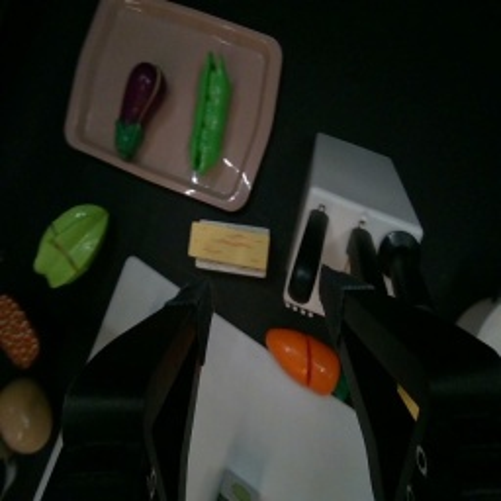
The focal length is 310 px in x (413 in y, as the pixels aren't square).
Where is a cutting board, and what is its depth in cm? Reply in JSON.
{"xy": [227, 400], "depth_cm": 31.5}
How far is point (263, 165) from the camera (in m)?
0.332
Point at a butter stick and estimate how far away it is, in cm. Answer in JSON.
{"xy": [227, 243], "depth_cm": 29.9}
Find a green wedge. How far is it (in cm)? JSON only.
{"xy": [75, 239], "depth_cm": 31.3}
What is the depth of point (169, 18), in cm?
35.1
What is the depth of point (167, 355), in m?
0.086
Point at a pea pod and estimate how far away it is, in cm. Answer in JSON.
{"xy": [204, 110], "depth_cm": 31.1}
